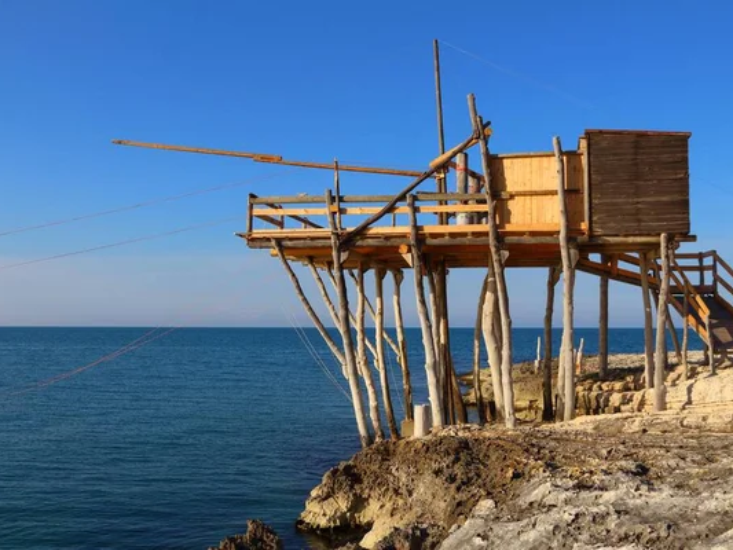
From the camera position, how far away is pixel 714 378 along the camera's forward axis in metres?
17.3

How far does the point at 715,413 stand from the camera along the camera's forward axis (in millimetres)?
15300

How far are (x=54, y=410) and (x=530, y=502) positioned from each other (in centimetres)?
3405

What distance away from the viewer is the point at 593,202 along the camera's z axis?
1719 centimetres

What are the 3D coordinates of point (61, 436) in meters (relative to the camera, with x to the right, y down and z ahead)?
(-12.89, 6.82, 30.35)

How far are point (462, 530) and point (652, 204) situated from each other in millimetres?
9631

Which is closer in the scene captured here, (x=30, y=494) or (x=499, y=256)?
(x=499, y=256)

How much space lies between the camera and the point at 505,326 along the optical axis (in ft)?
55.3

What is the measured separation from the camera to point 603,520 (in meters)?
9.77

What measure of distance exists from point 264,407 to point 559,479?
3017cm

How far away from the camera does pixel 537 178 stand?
17.6m

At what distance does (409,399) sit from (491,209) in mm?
6969

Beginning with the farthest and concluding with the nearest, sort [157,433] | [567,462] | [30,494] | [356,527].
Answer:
[157,433] → [30,494] → [356,527] → [567,462]

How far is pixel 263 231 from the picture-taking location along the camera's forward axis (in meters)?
18.1

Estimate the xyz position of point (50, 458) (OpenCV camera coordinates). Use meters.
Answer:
(-11.31, 6.56, 25.69)

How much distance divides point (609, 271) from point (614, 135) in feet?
21.2

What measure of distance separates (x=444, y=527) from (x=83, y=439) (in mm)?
21905

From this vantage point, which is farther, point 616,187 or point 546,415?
point 546,415

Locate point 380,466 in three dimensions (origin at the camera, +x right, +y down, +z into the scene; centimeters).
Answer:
(29, 407, 1531)

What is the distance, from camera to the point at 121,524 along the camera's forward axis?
17.4 meters

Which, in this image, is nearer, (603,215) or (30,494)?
(603,215)

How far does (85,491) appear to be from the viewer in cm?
2076

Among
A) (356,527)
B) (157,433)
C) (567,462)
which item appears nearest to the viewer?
(567,462)
